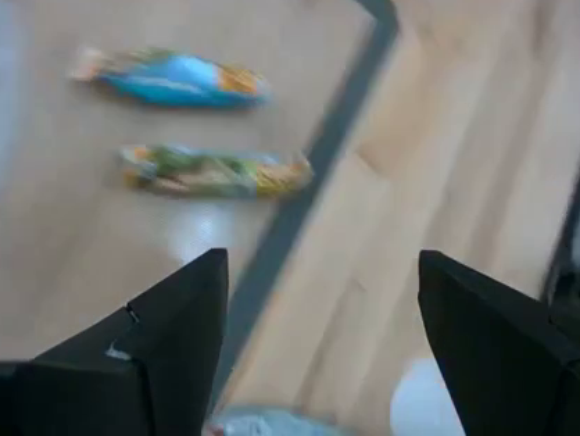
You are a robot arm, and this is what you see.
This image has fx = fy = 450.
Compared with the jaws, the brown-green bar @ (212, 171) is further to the left in the image.
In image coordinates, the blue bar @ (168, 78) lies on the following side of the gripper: left.
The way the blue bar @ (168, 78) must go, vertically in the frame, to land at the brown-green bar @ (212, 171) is down.
